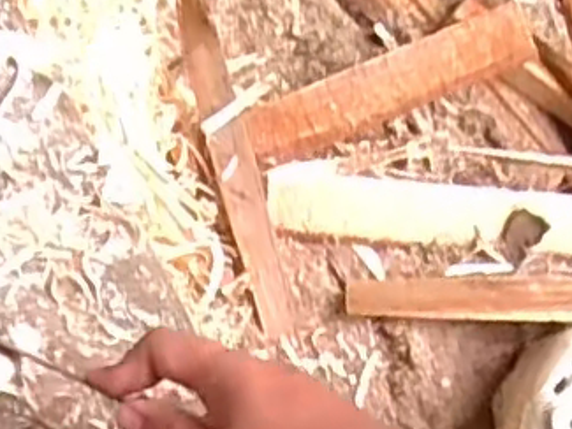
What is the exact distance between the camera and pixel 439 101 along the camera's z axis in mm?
694

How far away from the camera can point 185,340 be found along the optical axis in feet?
1.358

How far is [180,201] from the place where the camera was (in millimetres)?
634

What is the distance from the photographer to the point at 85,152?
0.543 m

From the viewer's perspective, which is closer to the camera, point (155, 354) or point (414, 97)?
point (155, 354)

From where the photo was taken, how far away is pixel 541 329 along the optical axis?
0.656 m

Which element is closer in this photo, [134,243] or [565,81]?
[134,243]

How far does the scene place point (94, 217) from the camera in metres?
0.531

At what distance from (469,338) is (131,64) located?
28.5 cm

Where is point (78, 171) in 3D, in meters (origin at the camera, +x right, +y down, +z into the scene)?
(-0.113, -0.023, 0.539)

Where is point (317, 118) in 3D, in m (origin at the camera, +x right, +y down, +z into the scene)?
(0.020, -0.062, 0.656)

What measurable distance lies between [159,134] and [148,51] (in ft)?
0.200

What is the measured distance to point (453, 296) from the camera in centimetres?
63.6

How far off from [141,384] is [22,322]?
0.108 m

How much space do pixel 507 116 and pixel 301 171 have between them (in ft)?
0.475

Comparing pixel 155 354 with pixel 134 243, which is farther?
pixel 134 243

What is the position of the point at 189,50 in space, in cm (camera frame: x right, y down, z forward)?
(-6.4, -10.7, 66.0)

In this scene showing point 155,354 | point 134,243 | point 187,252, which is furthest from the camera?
point 187,252

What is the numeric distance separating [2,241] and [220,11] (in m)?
0.271

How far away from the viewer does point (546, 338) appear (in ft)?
2.131

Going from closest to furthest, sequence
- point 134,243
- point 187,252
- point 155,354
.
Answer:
1. point 155,354
2. point 134,243
3. point 187,252

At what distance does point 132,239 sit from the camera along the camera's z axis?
0.531 metres

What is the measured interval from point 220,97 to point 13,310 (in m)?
0.218
